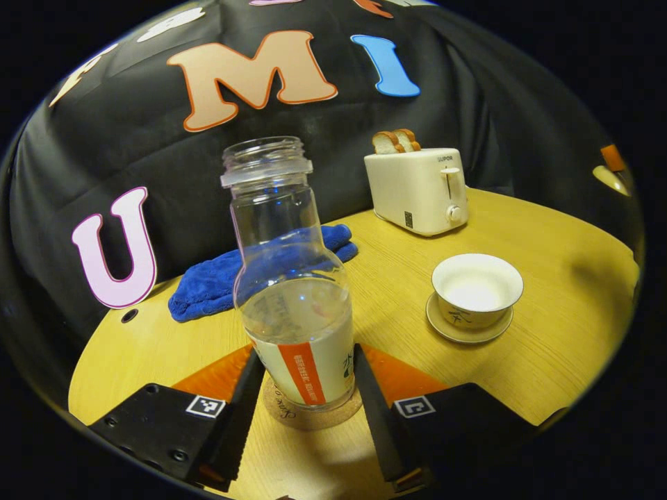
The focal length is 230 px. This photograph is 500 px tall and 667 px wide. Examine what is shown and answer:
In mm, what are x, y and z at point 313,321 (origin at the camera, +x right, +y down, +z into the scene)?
(-8, 35, 90)

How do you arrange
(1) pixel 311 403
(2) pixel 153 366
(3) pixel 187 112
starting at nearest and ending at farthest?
(1) pixel 311 403 < (2) pixel 153 366 < (3) pixel 187 112

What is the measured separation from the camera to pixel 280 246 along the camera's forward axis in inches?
3.49

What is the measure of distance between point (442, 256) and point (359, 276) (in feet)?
0.434

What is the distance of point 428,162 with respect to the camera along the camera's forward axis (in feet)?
0.986

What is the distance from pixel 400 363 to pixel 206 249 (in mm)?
501

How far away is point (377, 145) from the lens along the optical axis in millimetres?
402

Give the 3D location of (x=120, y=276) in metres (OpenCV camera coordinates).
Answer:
(-0.544, 0.077, 0.371)

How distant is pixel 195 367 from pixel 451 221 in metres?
0.452

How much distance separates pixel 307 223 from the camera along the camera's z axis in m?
0.092

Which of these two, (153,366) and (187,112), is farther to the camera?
(187,112)

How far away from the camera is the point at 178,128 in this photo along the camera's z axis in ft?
1.053

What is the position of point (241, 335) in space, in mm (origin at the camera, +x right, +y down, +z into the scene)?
(-112, 121, 240)

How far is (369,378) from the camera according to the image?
93 millimetres

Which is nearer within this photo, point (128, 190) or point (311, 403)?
point (311, 403)

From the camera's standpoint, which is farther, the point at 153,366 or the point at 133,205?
the point at 133,205

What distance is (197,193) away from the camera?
1.332 feet

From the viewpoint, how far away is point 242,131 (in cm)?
38.0

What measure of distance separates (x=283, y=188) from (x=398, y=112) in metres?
0.597

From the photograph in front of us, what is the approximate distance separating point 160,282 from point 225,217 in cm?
27.4

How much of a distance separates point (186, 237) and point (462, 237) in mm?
575

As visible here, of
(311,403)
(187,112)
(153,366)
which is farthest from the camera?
(187,112)

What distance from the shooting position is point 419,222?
356 mm
